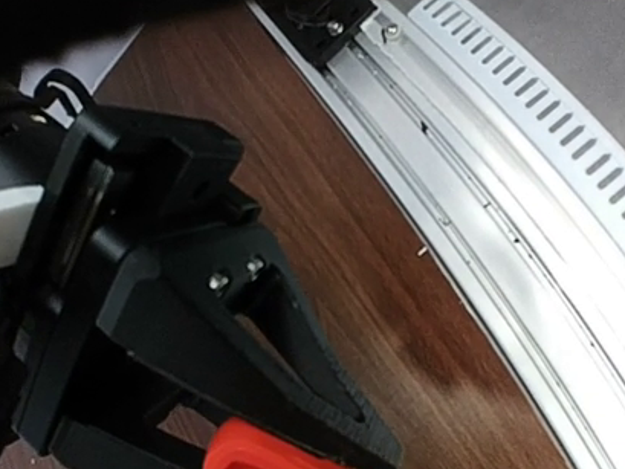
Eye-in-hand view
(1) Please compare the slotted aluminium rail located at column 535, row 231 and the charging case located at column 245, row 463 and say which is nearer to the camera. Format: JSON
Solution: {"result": "charging case"}
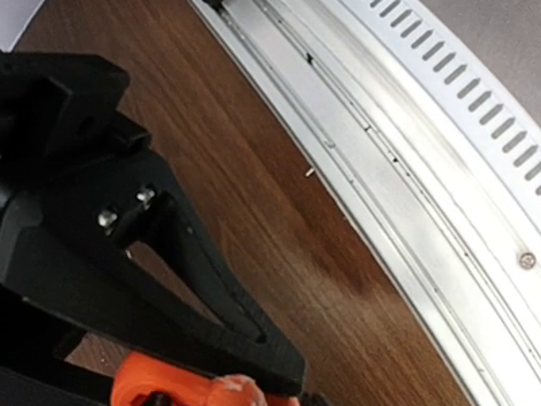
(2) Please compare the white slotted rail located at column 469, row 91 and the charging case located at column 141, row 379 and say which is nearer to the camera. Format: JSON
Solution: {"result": "charging case"}
